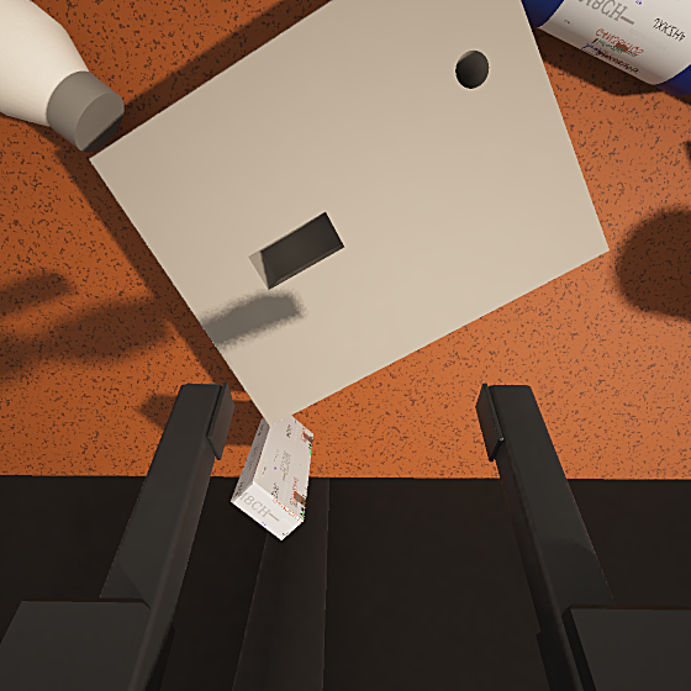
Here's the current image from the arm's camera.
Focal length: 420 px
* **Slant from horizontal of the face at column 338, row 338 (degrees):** 0°
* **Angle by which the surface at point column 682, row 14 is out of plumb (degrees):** 57°
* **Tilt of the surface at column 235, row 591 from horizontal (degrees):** 90°
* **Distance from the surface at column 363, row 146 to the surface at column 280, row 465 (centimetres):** 15 cm
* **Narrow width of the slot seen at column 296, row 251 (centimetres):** 2 cm
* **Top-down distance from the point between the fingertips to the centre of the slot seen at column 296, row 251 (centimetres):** 4 cm
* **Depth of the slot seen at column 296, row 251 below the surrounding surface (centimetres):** 3 cm
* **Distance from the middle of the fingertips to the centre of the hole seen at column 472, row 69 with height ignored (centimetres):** 12 cm
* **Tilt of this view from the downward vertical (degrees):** 17°
